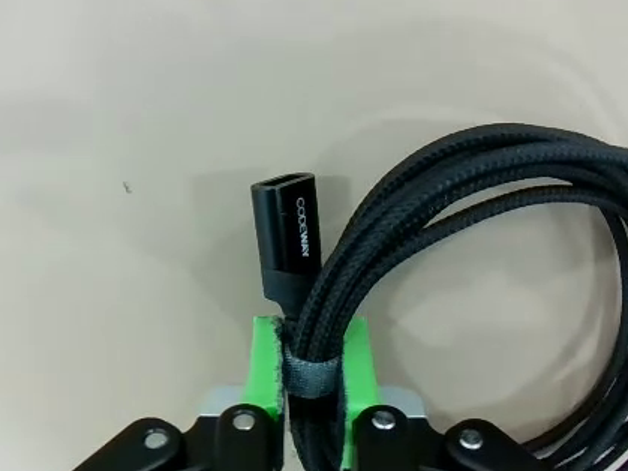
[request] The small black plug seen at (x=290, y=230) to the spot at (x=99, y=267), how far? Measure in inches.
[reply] roughly 2.8 inches
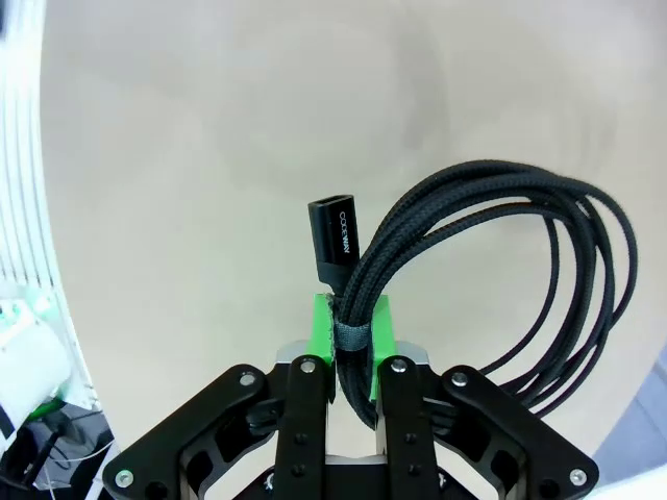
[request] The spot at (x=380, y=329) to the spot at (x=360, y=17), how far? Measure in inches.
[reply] roughly 6.8 inches
